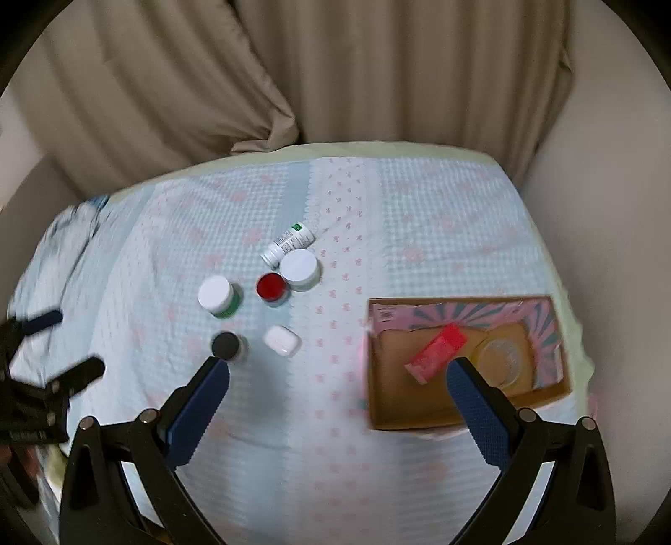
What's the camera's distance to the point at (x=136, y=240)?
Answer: It's roughly 56.7 cm from the lens.
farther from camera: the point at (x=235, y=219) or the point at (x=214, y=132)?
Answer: That's the point at (x=214, y=132).
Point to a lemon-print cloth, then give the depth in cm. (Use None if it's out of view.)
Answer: None
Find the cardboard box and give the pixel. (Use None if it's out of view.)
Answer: (x=388, y=413)
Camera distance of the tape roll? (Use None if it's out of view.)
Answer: The camera is 34.9 cm from the tape roll.
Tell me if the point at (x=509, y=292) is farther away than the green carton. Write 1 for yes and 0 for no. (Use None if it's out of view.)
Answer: None
